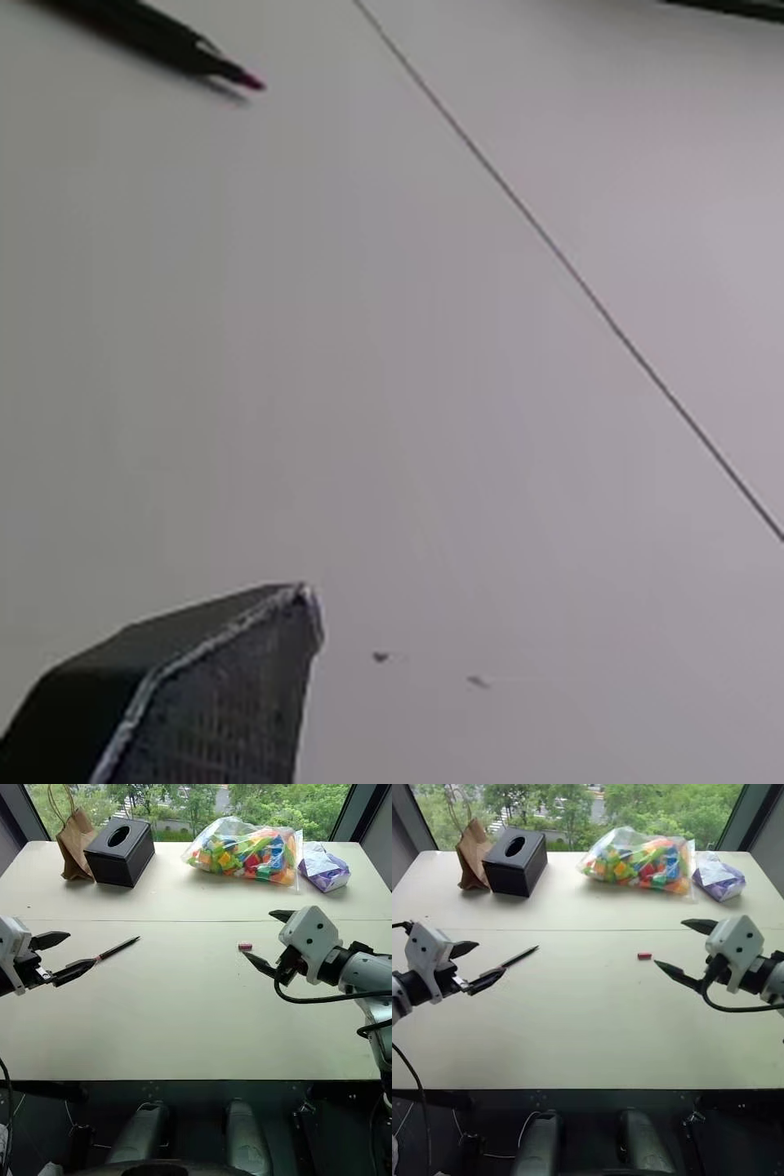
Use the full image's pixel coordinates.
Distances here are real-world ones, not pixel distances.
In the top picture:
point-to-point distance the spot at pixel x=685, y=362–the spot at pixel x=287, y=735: 0.303 metres
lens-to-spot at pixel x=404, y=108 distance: 0.425 metres
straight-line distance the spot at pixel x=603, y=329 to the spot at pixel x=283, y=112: 0.105 metres
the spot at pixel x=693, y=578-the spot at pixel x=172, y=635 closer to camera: the spot at pixel x=172, y=635
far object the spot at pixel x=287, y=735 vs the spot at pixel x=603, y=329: the spot at pixel x=603, y=329
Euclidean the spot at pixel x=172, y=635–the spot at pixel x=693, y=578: 0.252 metres
